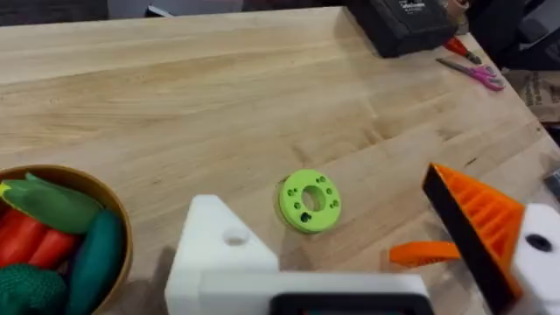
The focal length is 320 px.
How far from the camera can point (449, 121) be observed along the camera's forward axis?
665mm

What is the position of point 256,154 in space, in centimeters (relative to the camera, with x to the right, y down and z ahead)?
(-3.0, -0.9, 45.7)

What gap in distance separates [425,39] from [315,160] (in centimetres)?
42.6

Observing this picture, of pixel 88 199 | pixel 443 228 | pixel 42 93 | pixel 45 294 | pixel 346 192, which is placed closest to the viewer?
pixel 45 294

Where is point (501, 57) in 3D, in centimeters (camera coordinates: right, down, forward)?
(105.4, -48.6, 149.6)

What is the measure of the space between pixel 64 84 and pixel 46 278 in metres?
0.26

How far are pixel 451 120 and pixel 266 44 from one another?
0.42m

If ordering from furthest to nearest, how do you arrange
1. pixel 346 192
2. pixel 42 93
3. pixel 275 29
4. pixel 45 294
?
pixel 275 29 → pixel 346 192 → pixel 42 93 → pixel 45 294

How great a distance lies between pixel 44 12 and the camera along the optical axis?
146.7 centimetres

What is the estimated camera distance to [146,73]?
1.472 ft

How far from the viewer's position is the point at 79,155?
36.8 centimetres

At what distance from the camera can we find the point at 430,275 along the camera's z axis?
0.48m

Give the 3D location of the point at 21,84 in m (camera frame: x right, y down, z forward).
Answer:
(-0.305, -0.091, 0.379)

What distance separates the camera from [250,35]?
1.833 feet

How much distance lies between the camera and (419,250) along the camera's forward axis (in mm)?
416

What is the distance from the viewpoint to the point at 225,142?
1.467 feet

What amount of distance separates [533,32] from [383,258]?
1.38m

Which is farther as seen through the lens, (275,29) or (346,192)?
(275,29)

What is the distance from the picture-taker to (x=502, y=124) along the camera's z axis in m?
0.73

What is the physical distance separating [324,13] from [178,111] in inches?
15.92

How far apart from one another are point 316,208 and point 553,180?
58.3 cm

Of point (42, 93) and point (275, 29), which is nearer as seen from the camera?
point (42, 93)

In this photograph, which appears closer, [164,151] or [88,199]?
[88,199]
